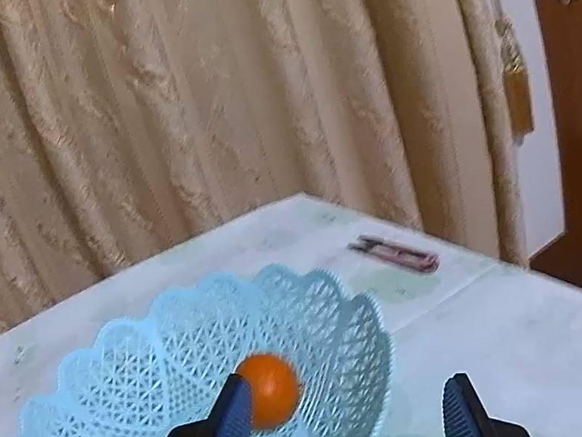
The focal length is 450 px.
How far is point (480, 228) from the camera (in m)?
0.95
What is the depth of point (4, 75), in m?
0.51
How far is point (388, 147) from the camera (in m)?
0.81
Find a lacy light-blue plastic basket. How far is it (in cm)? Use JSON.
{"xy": [150, 375], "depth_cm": 27.2}
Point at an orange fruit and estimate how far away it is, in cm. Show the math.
Pixel: (273, 379)
Endpoints: (260, 353), (282, 424)
Span in pixels = sqrt((282 - 260)^2 + (424 - 353)^2) = 74 px
Real span ≈ 3.7 cm
Depth = focal length * real span / span in pixels = 450 * 3.7 / 74 = 22.5 cm
